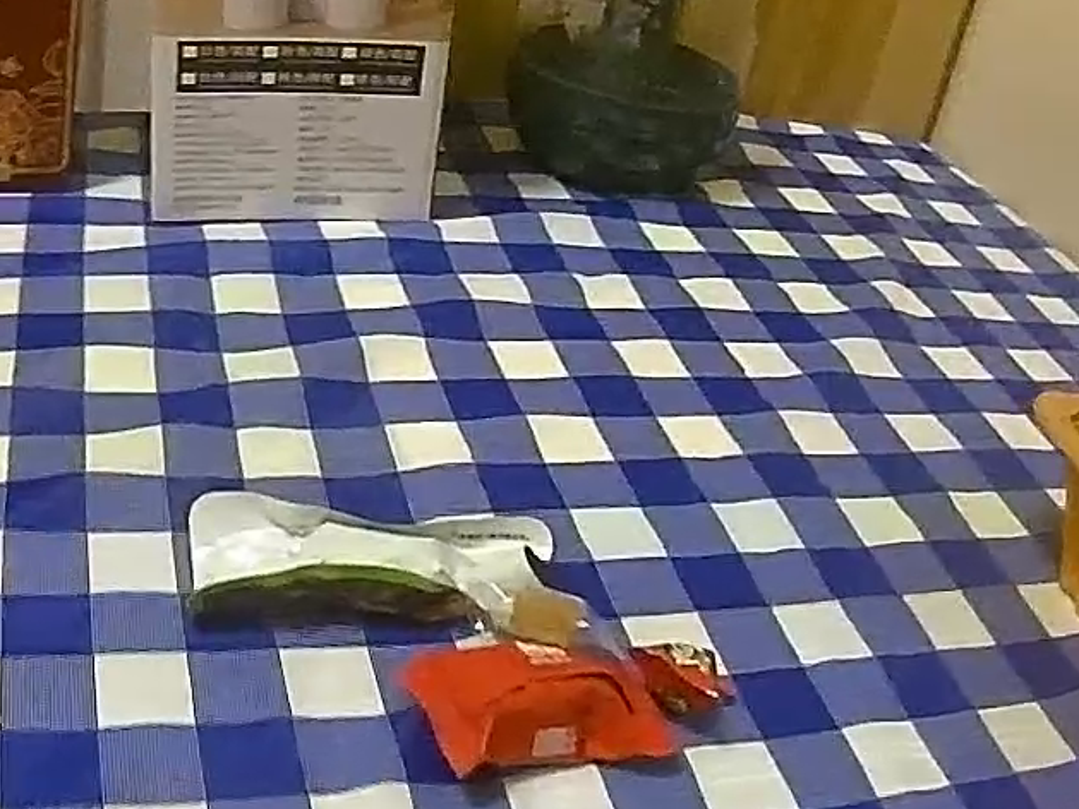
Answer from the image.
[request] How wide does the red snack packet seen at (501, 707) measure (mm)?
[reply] roughly 32 mm
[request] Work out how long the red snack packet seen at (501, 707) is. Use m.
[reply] It comes to about 0.062 m.
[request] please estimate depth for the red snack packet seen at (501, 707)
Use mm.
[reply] I'd say 341 mm.
